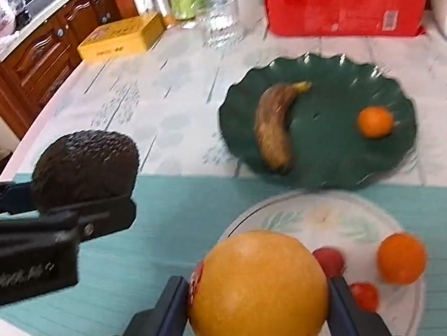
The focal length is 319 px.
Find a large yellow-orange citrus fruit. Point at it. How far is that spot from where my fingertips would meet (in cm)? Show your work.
Where the fingertips would meet: at (258, 287), depth ≈ 12.9 cm
Large yellow-orange citrus fruit: at (258, 300), depth ≈ 10.1 cm
Ahead = object depth - fingertip depth = 10.1 - 12.9 = -2.8 cm
Right of the fingertips ≈ -0.1 cm
Down from the fingertips ≈ -0.3 cm
Straight-line distance = √(ahead² + right² + down²) = √((-2.8)² + (-0.1)² + (-0.3)²) = 2.8 cm
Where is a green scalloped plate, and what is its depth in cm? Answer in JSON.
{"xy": [318, 164], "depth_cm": 34.2}
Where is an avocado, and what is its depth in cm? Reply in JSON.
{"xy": [86, 168], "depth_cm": 14.8}
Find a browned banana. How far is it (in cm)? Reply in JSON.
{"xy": [276, 124], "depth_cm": 34.2}
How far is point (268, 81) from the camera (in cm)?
42.7
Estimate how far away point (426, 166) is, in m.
0.327
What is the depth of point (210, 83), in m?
0.471
